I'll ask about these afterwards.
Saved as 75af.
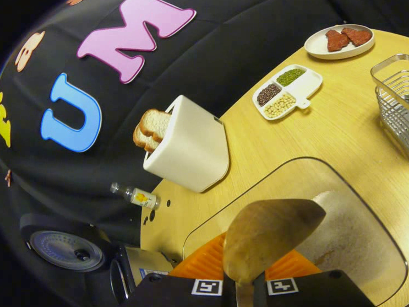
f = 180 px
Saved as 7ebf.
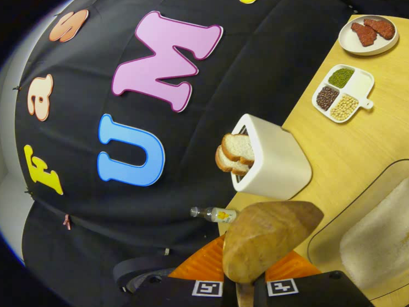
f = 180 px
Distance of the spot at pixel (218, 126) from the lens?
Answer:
I'd estimate 64.1 centimetres.
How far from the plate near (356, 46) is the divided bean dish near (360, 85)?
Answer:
Around 16.6 centimetres.
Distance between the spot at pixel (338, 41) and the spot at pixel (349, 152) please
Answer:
Best guess: 38.5 centimetres.
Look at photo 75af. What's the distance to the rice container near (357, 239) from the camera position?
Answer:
Approximately 11.3 centimetres.
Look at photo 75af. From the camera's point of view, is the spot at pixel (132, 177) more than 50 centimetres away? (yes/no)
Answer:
yes
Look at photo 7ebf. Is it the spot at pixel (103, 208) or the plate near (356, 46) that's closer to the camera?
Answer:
It's the plate near (356, 46).
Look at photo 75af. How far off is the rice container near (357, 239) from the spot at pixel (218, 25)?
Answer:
Just about 69.4 centimetres.
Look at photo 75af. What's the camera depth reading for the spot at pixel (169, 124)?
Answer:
Depth: 33.9 centimetres.
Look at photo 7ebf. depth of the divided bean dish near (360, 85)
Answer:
24.6 centimetres from the camera.
